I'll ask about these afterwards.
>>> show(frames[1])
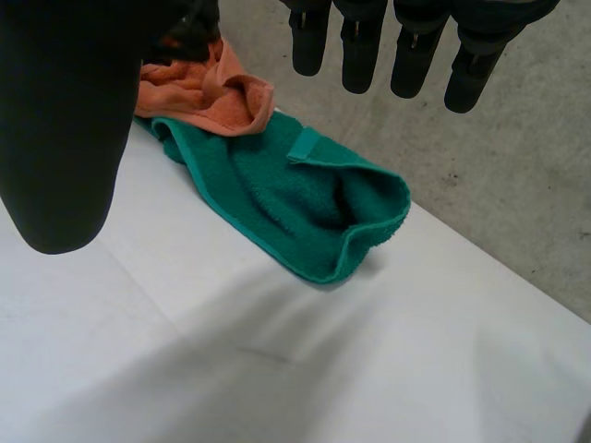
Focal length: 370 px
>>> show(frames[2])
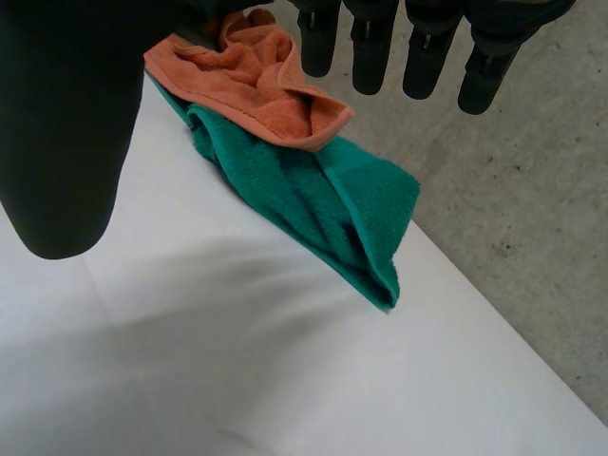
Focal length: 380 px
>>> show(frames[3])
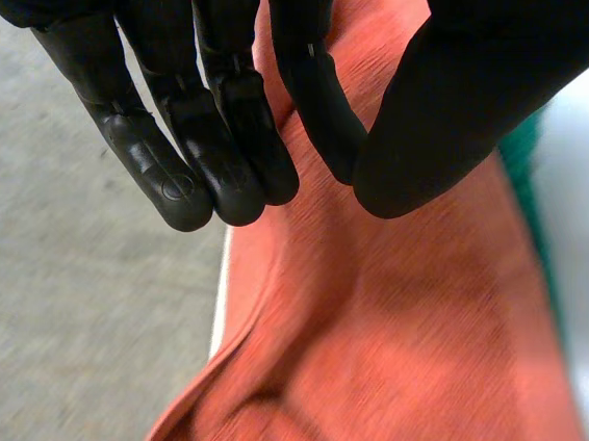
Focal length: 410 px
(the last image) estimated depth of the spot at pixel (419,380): 6.3 inches
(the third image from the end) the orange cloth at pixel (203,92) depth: 18.6 inches
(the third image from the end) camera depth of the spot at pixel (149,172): 13.2 inches
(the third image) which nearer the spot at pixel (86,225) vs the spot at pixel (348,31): the spot at pixel (348,31)
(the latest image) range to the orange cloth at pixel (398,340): 6.6 inches
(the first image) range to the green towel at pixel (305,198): 14.0 inches
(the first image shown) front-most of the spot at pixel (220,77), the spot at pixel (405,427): the spot at pixel (405,427)
